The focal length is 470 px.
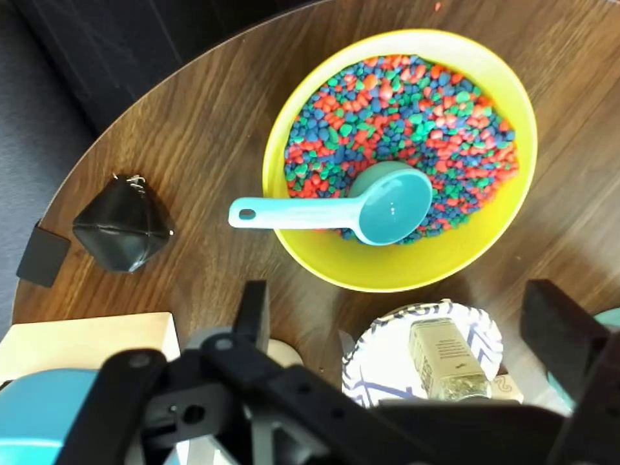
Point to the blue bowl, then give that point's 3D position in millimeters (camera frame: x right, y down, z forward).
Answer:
(20, 407), at (-183, 111, 300)

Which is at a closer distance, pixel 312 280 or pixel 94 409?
pixel 94 409

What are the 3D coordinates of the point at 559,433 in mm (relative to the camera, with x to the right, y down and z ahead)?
(45, 36, 85)

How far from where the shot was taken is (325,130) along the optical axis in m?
0.305

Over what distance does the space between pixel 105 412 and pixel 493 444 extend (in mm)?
72

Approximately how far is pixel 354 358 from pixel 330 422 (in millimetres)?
334

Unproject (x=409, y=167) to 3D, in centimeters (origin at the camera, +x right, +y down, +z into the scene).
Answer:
(6.7, -4.3, 31.8)

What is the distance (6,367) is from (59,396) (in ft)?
0.259

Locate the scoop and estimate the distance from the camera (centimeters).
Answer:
(392,204), 33.2 centimeters

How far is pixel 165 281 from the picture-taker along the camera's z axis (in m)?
0.397

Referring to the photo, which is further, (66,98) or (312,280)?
(66,98)

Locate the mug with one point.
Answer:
[284, 352]

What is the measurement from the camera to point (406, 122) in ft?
1.014

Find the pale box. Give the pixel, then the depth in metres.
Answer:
[86,339], 0.380 metres

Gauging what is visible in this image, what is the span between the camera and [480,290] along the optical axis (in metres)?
0.442

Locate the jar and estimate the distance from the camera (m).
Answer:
[441, 356], 0.401 m

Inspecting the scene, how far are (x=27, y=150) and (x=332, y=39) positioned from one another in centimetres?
94.7

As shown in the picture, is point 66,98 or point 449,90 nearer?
point 449,90

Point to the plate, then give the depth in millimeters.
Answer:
[377,372], 464 millimeters

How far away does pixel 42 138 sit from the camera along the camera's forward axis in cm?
105.1

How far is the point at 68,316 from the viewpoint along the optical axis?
40.2 cm

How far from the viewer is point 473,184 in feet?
1.090

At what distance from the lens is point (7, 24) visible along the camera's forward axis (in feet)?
3.300
